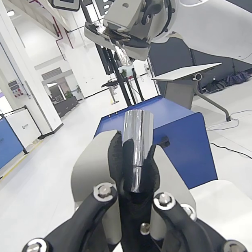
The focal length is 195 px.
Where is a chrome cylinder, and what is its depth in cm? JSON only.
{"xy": [137, 147], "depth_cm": 12.0}
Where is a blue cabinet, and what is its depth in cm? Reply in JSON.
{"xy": [172, 136], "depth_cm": 64.1}
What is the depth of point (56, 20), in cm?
665.9
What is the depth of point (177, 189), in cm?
9.5
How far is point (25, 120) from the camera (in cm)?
537.0
